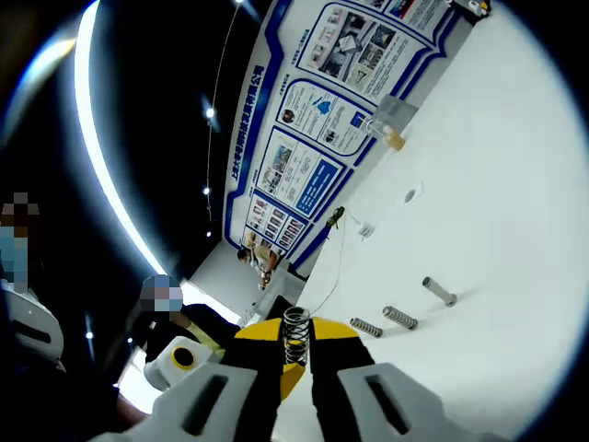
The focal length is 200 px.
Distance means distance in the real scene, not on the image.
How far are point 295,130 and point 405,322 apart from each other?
7.835 feet

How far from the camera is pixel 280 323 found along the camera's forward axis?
0.308 ft

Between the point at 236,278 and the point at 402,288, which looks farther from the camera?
the point at 236,278

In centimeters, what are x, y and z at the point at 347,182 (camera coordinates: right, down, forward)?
(65.0, -58.9, 244.7)

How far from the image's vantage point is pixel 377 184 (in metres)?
0.76

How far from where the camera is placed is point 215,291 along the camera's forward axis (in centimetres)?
434.8

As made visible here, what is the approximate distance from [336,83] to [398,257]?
2010 mm

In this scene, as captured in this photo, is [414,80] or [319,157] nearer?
[414,80]

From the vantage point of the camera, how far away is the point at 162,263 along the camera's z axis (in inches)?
133.41

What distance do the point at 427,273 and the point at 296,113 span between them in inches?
89.85

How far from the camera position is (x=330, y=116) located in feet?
6.21

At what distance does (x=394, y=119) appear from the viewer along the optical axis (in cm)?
132.0

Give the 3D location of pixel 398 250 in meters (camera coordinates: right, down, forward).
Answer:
(0.204, 0.046, 0.353)

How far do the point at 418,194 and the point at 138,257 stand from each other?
379.9 centimetres

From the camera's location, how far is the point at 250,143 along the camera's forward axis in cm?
256.4

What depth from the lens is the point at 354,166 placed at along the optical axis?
87.98 inches

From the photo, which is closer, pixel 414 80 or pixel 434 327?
pixel 434 327
